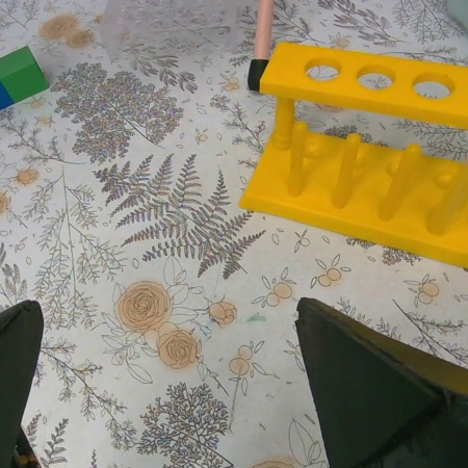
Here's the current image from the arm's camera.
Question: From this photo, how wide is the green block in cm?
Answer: 4 centimeters

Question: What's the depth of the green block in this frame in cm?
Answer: 44 centimeters

